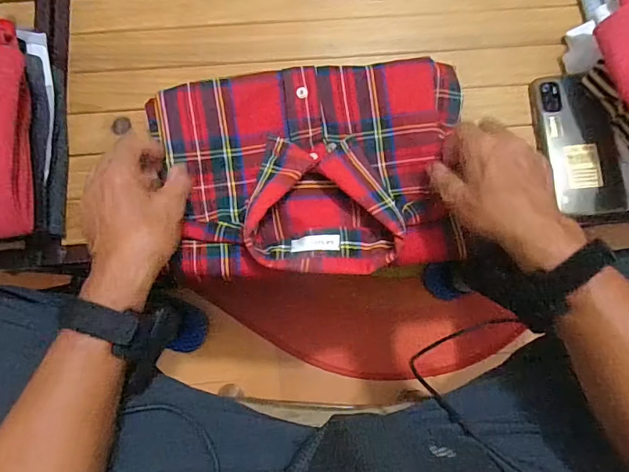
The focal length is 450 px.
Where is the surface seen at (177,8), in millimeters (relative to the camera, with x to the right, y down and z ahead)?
(-162, -271, 525)

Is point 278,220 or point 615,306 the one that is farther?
point 278,220

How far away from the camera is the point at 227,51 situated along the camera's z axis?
0.525 metres

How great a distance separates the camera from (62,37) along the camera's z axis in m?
0.512

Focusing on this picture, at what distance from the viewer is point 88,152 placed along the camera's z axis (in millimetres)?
498

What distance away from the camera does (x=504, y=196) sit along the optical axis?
14.16 inches

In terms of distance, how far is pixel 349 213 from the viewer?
45.8 cm

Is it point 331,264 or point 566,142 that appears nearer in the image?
point 331,264

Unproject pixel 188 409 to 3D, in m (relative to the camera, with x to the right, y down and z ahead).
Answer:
(-0.118, 0.162, 0.416)

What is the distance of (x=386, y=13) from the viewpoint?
0.544 metres

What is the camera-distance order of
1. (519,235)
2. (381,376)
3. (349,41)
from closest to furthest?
(519,235), (349,41), (381,376)

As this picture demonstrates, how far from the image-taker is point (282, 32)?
53.6 cm

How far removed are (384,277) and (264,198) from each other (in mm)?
456

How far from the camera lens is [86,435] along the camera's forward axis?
31.0cm

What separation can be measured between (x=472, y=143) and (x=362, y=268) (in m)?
0.150

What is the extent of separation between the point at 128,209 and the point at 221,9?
30.4 cm

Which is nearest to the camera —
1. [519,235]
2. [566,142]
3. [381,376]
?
[519,235]

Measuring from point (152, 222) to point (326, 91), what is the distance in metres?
0.230

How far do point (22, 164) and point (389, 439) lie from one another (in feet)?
1.338

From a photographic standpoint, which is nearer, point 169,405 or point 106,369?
point 106,369

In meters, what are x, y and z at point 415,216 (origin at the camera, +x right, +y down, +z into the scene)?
(0.104, -0.020, 0.460)

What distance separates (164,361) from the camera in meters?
0.803

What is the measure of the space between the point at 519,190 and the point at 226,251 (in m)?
0.277
